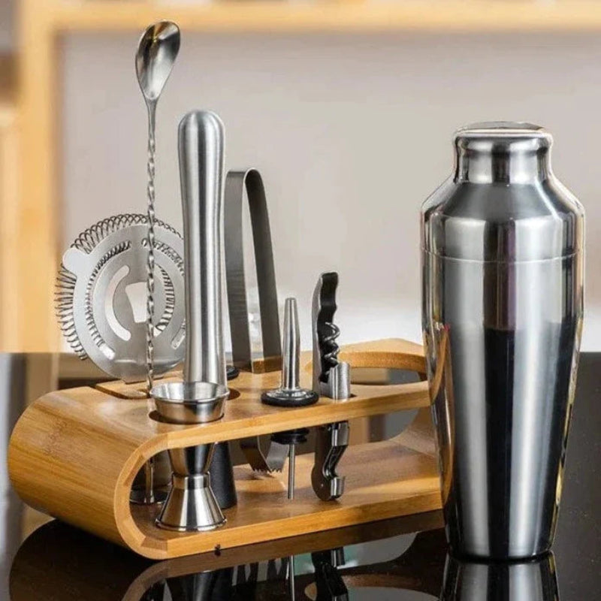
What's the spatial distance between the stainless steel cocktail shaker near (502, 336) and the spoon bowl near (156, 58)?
~0.26 m
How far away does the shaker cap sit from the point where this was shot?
~1.23 m
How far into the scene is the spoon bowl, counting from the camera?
~1.32 m
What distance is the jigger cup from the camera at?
~1.28 m
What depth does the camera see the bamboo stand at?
~1.28 m
